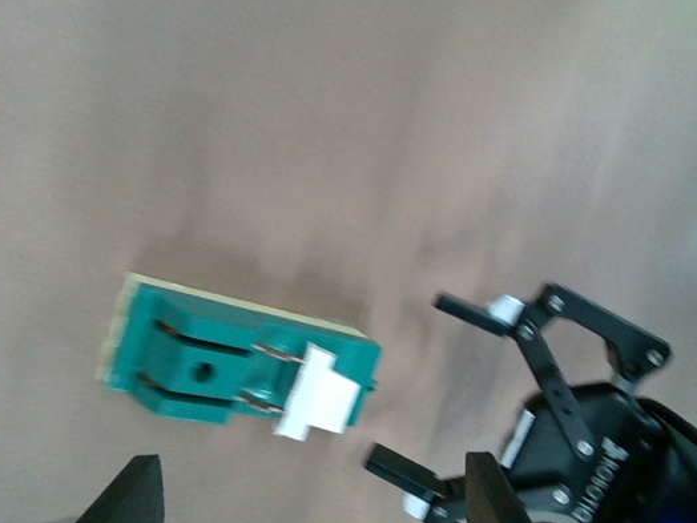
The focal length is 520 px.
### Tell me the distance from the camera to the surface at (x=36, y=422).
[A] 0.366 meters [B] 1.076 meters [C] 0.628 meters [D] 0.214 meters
[D] 0.214 meters

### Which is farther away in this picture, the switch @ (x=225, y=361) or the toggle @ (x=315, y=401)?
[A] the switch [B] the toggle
[B] the toggle

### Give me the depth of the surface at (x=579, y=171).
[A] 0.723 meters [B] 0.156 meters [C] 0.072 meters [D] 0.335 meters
[D] 0.335 meters

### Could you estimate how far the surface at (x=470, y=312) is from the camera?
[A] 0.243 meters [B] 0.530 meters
[A] 0.243 meters

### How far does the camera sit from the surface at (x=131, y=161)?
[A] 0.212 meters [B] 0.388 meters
[A] 0.212 meters

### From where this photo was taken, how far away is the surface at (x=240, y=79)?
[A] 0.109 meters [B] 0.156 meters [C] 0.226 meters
[C] 0.226 meters

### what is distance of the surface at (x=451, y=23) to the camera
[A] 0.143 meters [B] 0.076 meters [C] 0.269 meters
[C] 0.269 meters

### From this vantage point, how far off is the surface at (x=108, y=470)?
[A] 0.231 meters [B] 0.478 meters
[A] 0.231 meters

